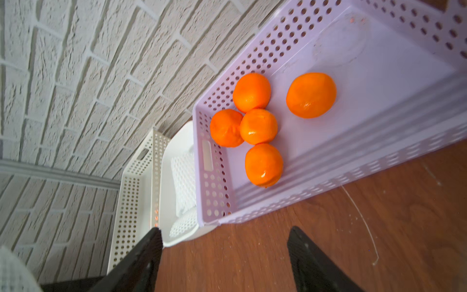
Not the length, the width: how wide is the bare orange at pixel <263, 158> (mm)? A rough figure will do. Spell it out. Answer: Fifty-seven millimetres.
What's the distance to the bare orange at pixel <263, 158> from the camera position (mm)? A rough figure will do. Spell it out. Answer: Two hundred forty-one millimetres.
